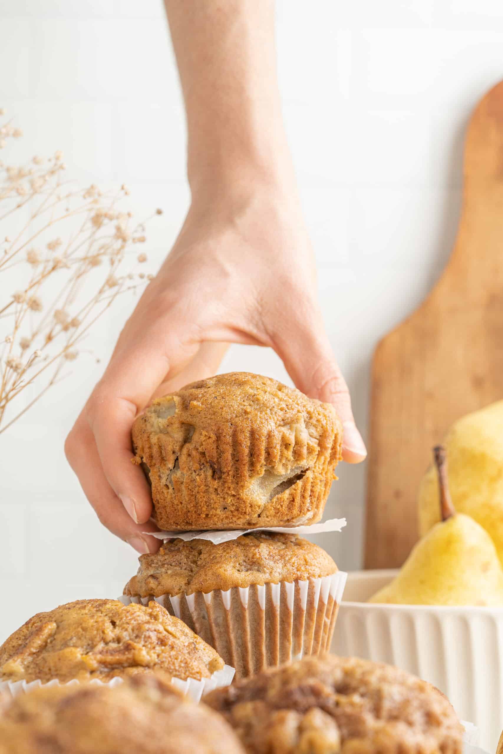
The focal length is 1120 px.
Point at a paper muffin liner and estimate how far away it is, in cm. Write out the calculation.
Pixel: (261, 621)
Edges: (123, 602), (336, 618)
Size in the image = sqrt((336 - 123)**2 + (618 - 602)**2) = 214 px
Actual size ~ 7.1 cm
Distance = focal length * actual size / size in the image = 1120 * 7.1 / 214 = 37.2 cm
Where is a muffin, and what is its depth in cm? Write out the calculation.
Pixel: (247, 595)
Edges: (133, 577), (337, 610)
Size in the image = sqrt((337 - 133)**2 + (610 - 577)**2) = 207 px
Actual size ~ 6.9 cm
Distance = focal length * actual size / size in the image = 1120 * 6.9 / 207 = 37.3 cm
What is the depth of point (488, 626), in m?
0.458
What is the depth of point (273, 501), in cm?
37.1
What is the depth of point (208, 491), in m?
0.367
